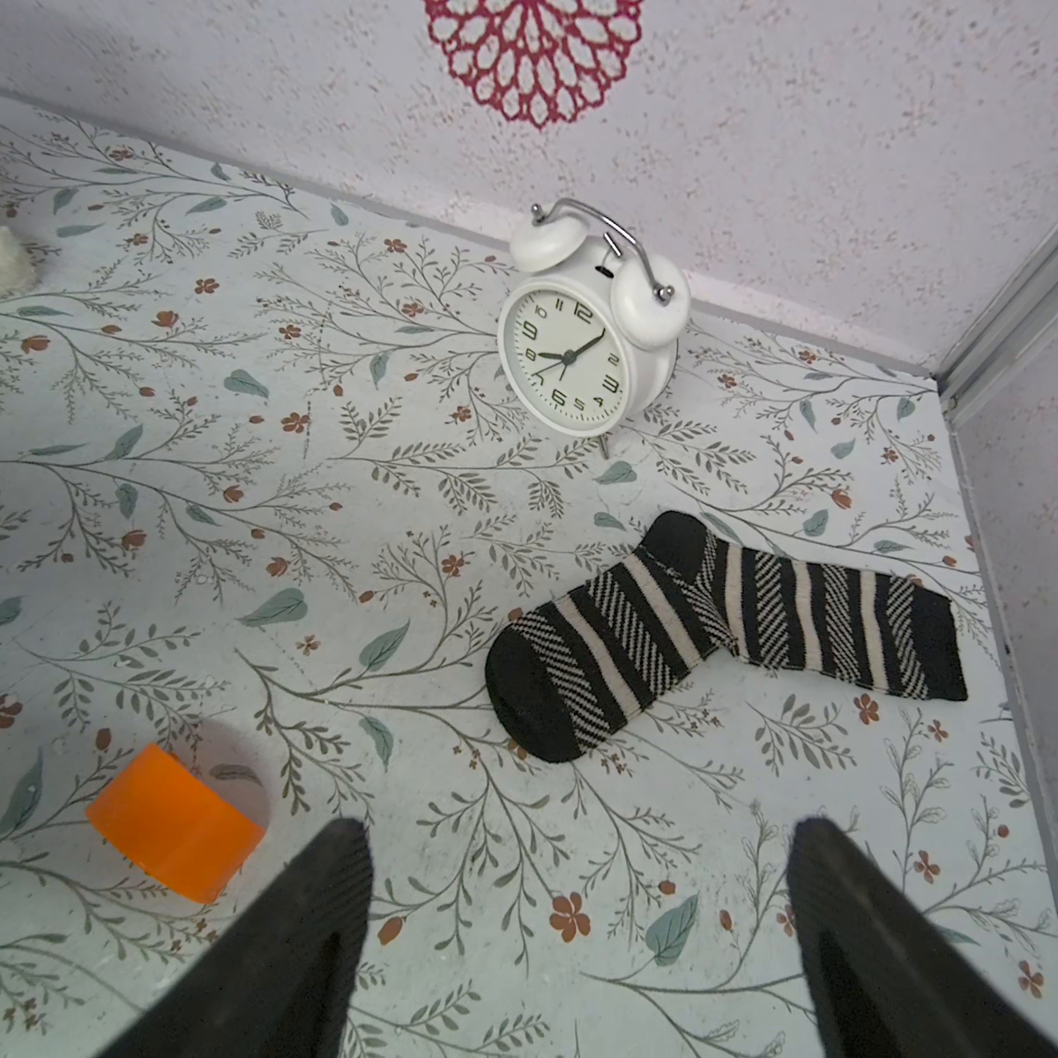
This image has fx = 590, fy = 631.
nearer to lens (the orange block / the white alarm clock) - The orange block.
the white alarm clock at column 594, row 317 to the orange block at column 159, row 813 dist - 30.7 cm.
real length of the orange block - 6.1 cm.
